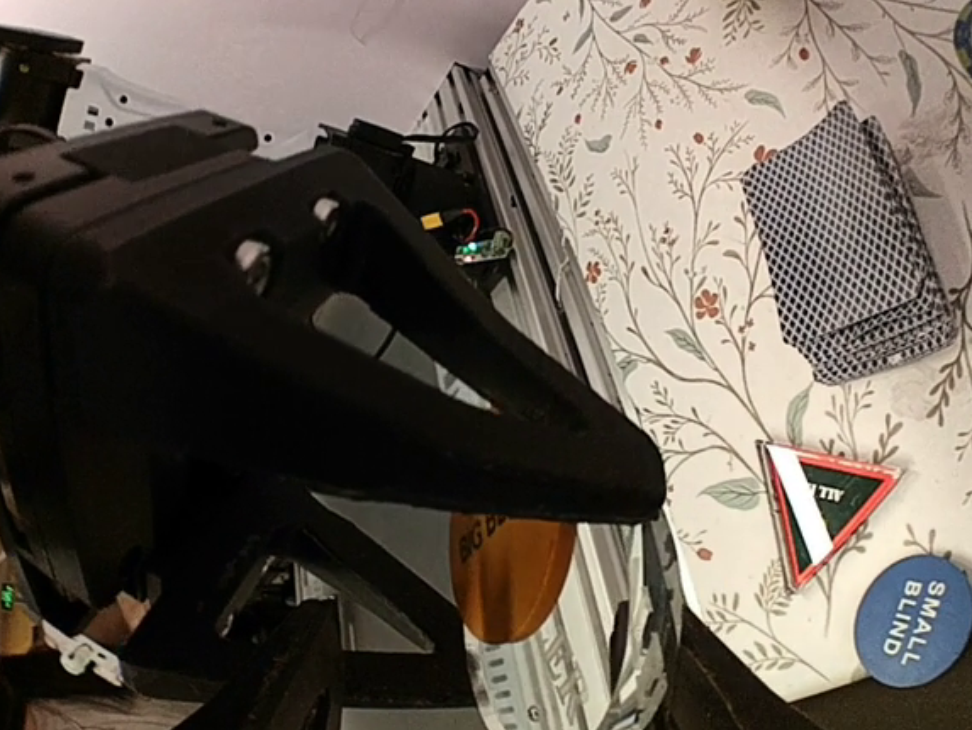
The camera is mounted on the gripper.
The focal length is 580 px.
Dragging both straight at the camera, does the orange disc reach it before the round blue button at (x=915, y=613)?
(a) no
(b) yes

(b) yes

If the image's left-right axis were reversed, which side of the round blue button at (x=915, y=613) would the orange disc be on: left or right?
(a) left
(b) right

(b) right

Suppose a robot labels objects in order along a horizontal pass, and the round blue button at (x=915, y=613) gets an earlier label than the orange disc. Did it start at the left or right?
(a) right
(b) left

(a) right

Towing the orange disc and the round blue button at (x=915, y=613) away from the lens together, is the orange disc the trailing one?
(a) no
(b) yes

(b) yes

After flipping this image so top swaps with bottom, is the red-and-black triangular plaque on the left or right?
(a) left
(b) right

(b) right

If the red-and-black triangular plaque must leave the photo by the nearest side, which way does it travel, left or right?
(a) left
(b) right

(b) right

